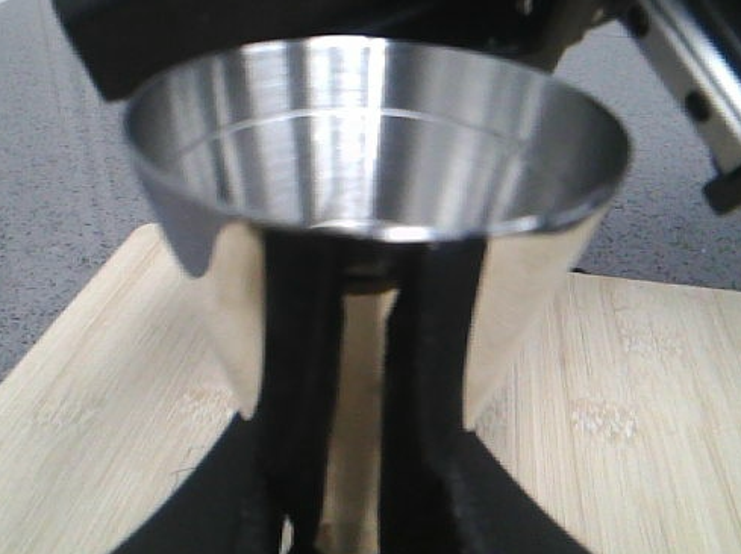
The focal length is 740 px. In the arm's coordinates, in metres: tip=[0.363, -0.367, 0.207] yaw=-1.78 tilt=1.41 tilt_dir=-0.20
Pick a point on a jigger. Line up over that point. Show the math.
Jigger: pixel (376, 205)
Spot straight below the gripper: (346, 436)
Offset right in the image: about 0.005 m
Offset up in the image: about 0.001 m
Image right, in the arm's axes = (cos(yaw), sin(yaw)) = (cos(-1.78), sin(-1.78)) = (-0.208, -0.978)
Image up, in the arm's axes = (-sin(yaw), cos(yaw)) = (0.978, -0.208)
Move = offset right * image right + offset up * image up = 0.005 * (-0.208, -0.978) + 0.001 * (0.978, -0.208) = (0.000, -0.005) m
New position = tip + move = (0.363, -0.367) + (0.000, -0.005) = (0.363, -0.372) m
Length of the move = sqrt(0.000^2 + (-0.005)^2) = 0.005 m
Lined up before moving (within 0.02 m)? 0.005 < 0.02, so yes
